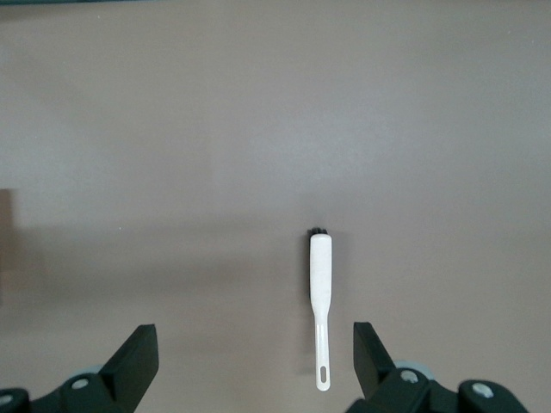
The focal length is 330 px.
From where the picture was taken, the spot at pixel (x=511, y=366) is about 667 mm away.
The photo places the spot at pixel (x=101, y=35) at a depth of 599 mm.
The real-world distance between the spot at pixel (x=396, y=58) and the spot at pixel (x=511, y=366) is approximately 652 mm.
